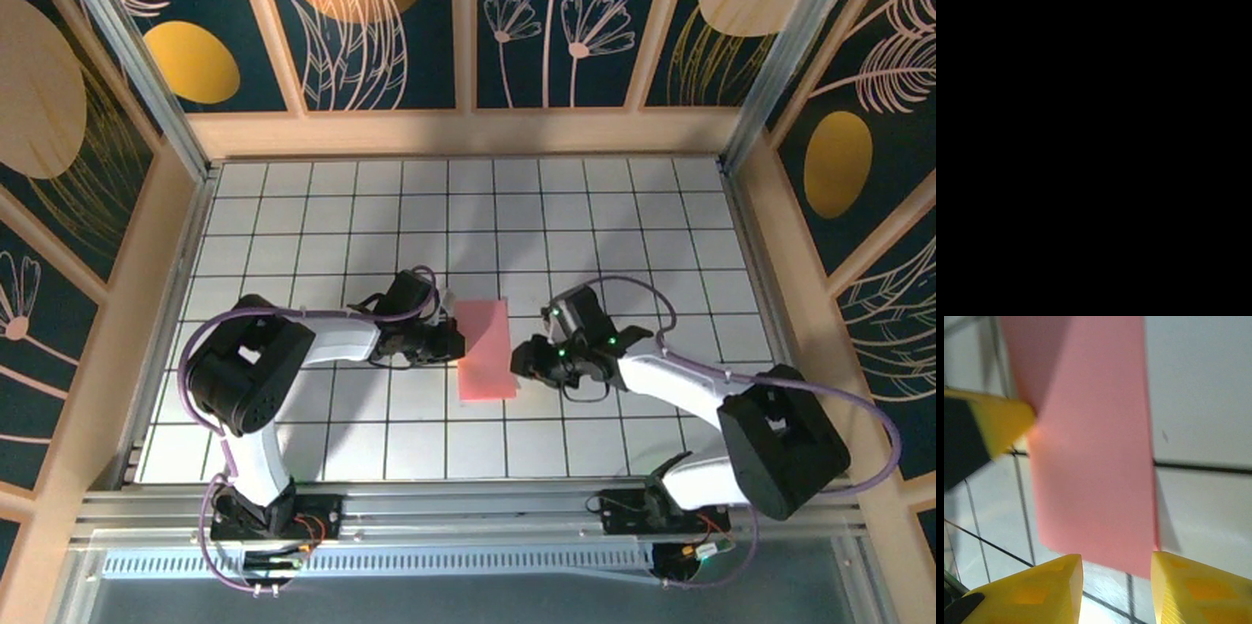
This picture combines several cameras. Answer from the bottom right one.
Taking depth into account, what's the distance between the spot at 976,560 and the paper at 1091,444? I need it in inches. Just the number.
9.9
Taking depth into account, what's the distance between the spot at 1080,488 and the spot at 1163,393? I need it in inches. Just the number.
3.0
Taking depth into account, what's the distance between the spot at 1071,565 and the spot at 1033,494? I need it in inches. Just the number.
4.8
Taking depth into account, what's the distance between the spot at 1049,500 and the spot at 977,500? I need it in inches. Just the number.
4.7
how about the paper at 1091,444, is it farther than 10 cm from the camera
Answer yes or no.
yes
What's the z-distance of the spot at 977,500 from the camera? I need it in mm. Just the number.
262
